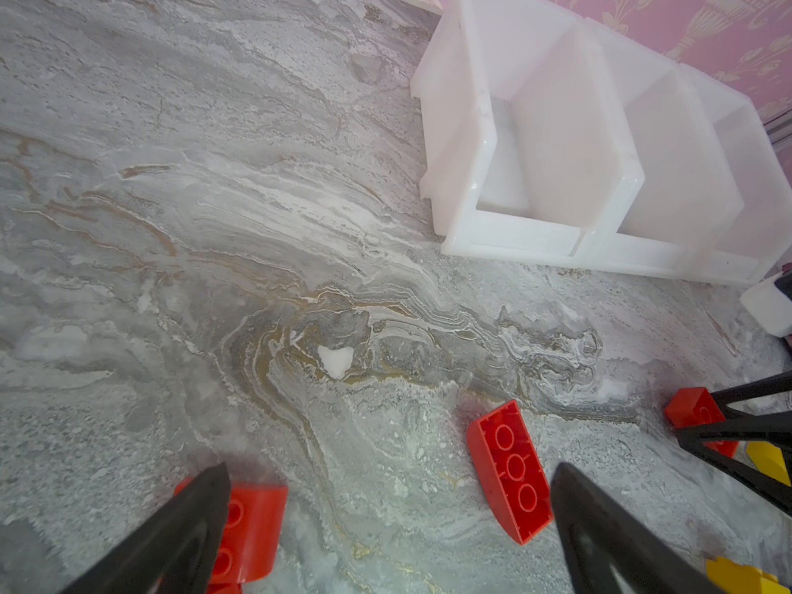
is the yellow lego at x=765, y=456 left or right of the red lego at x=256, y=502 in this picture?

right

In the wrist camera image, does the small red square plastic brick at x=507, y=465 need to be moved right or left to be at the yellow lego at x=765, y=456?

right

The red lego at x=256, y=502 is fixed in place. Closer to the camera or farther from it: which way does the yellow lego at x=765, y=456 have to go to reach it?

closer

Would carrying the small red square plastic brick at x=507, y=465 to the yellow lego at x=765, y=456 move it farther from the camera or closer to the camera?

farther

